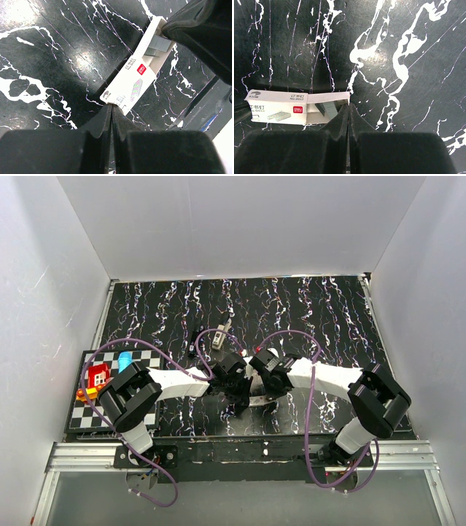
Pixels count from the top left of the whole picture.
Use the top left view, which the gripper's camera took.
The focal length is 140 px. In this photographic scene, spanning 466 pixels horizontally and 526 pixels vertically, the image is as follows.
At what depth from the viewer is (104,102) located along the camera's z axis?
148mm

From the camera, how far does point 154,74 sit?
0.467ft

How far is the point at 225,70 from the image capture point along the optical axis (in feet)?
0.328

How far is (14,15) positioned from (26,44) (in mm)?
19

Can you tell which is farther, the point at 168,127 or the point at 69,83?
the point at 168,127

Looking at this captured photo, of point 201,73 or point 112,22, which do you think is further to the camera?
point 201,73

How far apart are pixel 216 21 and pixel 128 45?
3.29 inches

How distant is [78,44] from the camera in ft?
0.390

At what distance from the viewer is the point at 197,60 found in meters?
0.189

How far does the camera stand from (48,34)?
0.352ft

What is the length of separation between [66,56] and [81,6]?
4.1cm

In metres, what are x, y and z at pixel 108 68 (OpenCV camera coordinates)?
(-0.005, -0.019, 0.138)

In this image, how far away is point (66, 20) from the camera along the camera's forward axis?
0.109m

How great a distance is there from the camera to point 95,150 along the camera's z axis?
1.78 inches

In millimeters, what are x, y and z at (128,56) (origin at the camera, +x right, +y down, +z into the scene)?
(16, -32, 143)

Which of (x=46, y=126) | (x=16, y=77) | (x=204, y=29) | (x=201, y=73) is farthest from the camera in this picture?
(x=201, y=73)

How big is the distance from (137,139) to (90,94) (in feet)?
0.359
